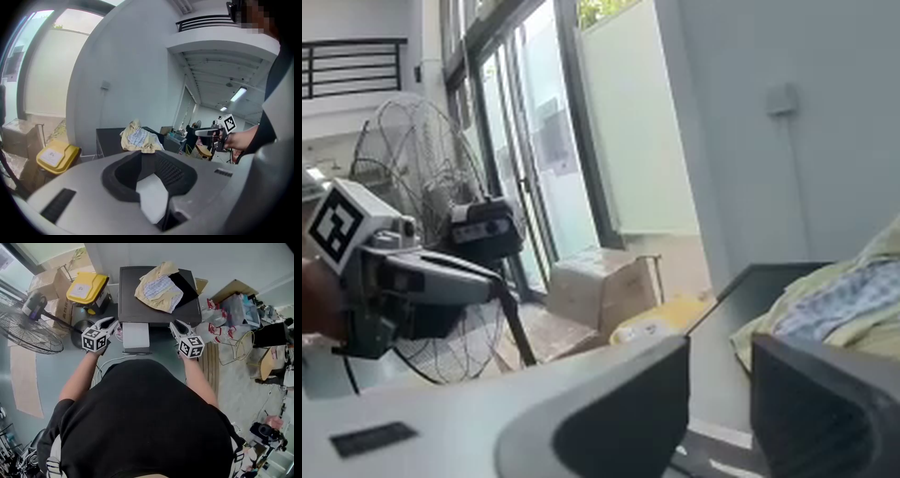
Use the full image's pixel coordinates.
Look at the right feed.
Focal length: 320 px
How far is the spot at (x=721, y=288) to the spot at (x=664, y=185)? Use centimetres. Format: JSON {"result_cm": 67.8}
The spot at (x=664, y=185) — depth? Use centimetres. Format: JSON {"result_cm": 159.4}
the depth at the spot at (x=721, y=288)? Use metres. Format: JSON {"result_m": 1.111}
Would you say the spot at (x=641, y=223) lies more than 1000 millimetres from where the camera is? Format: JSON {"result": true}
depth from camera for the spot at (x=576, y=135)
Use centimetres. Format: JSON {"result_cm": 198.7}
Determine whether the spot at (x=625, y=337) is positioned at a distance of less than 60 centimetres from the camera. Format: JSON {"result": false}
